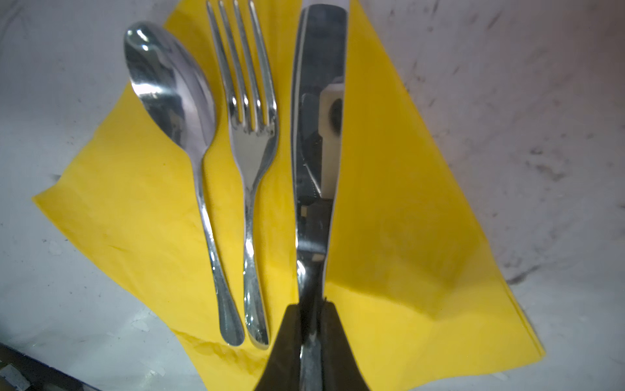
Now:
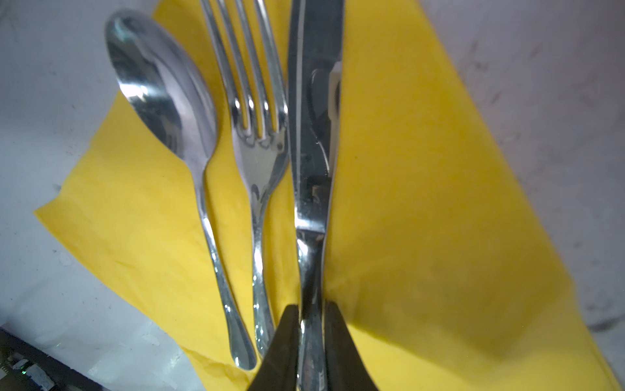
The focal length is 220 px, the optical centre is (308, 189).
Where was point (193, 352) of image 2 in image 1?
[184, 333]
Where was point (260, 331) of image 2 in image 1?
[249, 304]
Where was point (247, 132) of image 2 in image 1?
[242, 125]
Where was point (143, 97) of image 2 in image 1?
[155, 94]
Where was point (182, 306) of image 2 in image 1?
[175, 287]
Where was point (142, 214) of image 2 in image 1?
[141, 199]
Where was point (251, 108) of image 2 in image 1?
[246, 104]
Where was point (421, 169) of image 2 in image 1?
[380, 157]
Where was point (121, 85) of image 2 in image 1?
[133, 84]
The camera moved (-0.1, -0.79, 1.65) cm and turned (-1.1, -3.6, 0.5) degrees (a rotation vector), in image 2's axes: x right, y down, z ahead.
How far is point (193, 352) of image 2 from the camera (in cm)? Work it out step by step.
Same point in image 1: (184, 333)
Lens distortion: small, but non-square pixels can throw off triangulation
Estimated depth ~ 14.5 cm
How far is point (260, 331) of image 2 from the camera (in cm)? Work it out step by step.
Same point in image 1: (249, 304)
Lens distortion: small, but non-square pixels can throw off triangulation
Estimated depth ~ 10.6 cm
